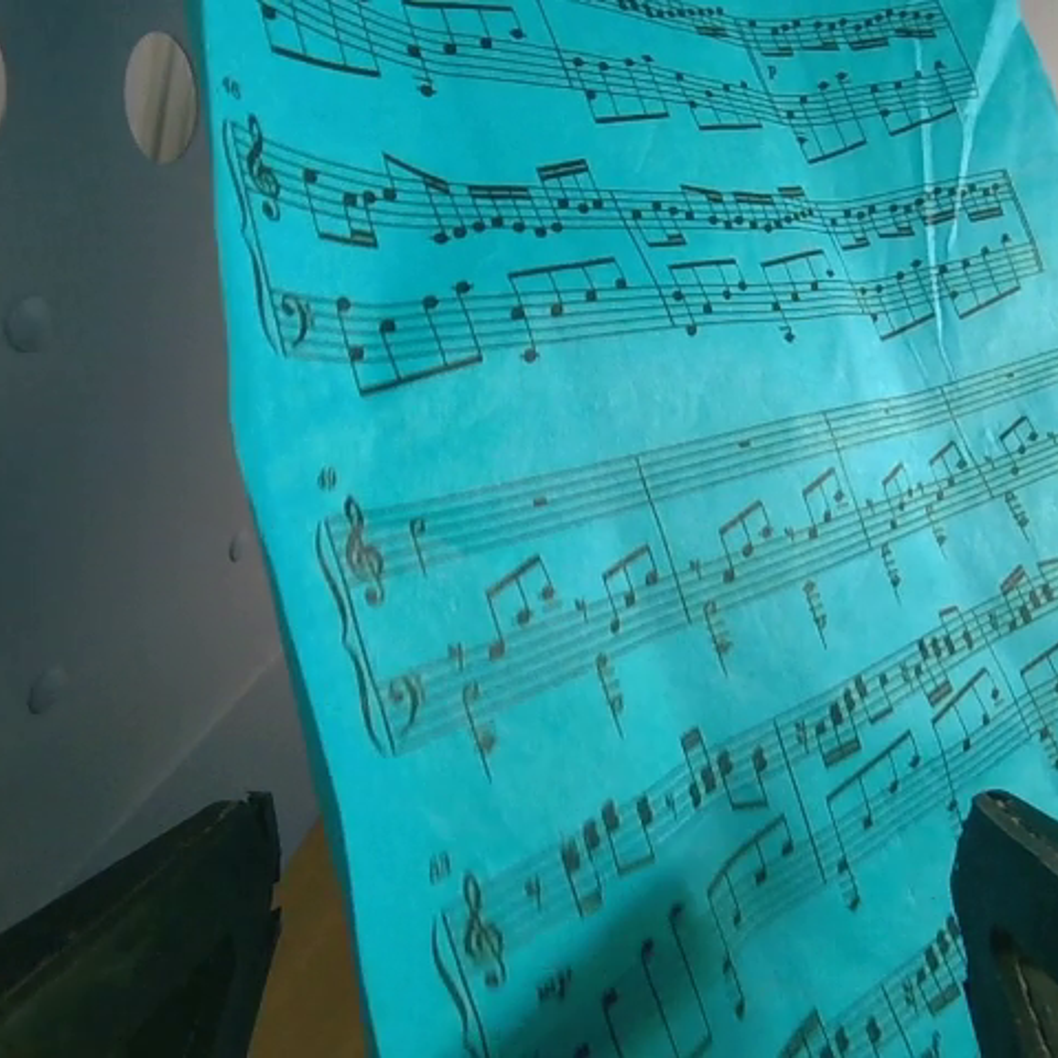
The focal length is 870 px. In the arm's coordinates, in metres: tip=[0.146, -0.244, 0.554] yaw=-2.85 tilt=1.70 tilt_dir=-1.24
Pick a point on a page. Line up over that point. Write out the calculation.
Page: pixel (673, 508)
Where the gripper would land: (604, 861)
Gap right in the picture: about -0.001 m
Gap up in the picture: about 0.028 m
Picture right, in the arm's axes = (cos(yaw), sin(yaw)) = (cos(-2.85), sin(-2.85)) = (-0.958, -0.287)
Picture up, in the arm's axes = (-sin(yaw), cos(yaw)) = (0.287, -0.958)
Move = gap right * picture right + gap up * picture up = -0.001 * (-0.958, -0.287) + 0.028 * (0.287, -0.958) = (0.009, -0.027) m
Goal = tip + move = (0.146, -0.244) + (0.009, -0.027) = (0.155, -0.271) m
Length of the move = sqrt(0.009^2 + (-0.027)^2) = 0.028 m
Lined up before moving (within 0.02 m)? 0.028 >= 0.02, so no
